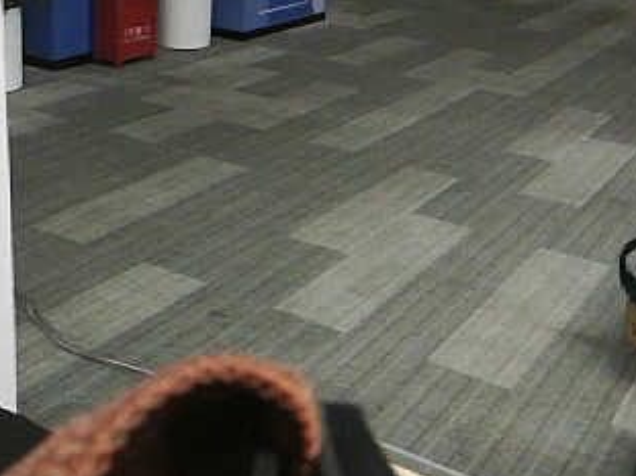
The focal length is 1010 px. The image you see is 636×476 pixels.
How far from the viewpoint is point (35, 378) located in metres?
2.56

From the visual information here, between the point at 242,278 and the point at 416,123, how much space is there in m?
1.87

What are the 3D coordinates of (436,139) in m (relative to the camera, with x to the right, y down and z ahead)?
(0.534, -0.443, 4.557)

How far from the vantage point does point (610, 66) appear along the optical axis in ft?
19.37

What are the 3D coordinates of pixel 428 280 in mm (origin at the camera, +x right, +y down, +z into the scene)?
(352, 137, 3235)

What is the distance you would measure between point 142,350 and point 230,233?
2.706 feet

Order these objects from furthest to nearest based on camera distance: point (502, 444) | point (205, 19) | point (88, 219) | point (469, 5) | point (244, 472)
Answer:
point (469, 5) > point (205, 19) > point (88, 219) > point (502, 444) > point (244, 472)

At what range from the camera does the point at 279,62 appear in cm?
563.2

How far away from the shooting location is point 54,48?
5233 millimetres

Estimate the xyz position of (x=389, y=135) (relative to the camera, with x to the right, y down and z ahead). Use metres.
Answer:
(0.325, -0.465, 4.580)

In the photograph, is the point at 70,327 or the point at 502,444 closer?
the point at 502,444

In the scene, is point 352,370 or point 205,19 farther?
point 205,19

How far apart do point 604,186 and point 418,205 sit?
33.28 inches

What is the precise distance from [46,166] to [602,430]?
2.38m

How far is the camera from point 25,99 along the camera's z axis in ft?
15.56

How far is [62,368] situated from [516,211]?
1.92m

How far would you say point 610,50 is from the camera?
6262 mm

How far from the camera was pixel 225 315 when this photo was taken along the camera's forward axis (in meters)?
2.93

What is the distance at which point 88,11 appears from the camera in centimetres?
537.2

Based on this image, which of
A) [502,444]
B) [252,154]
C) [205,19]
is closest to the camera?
[502,444]

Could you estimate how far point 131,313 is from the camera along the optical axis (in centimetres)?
290.6

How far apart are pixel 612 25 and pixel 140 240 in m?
4.62

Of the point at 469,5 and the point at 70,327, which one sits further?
the point at 469,5
